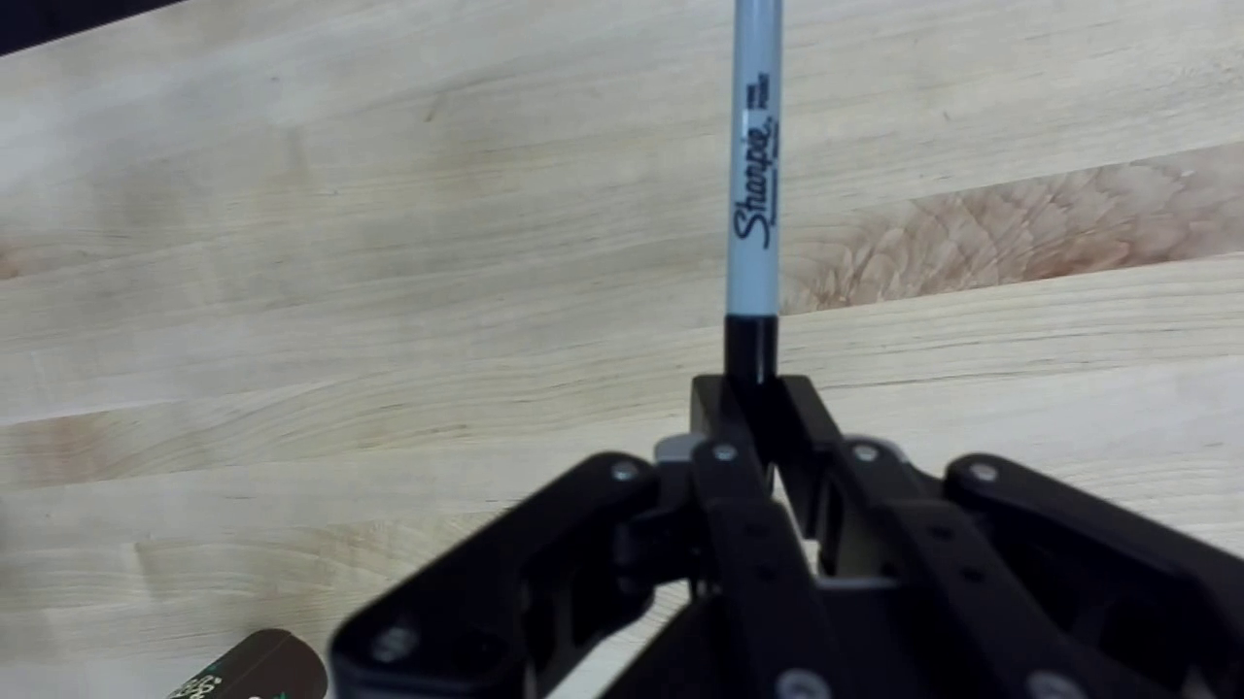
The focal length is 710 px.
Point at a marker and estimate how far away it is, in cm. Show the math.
Pixel: (753, 292)
Opposite edges: (730, 191), (778, 192)
Span in the image = √((778 − 730)² + (192 − 191)²) = 48 px
True span ≈ 1.1 cm
Distance from the camera = focal length × true span ÷ span in the image = 710 × 1.1 ÷ 48 = 16.3 cm
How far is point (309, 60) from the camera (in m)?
0.338
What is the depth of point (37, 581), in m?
0.472
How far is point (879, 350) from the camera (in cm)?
32.1
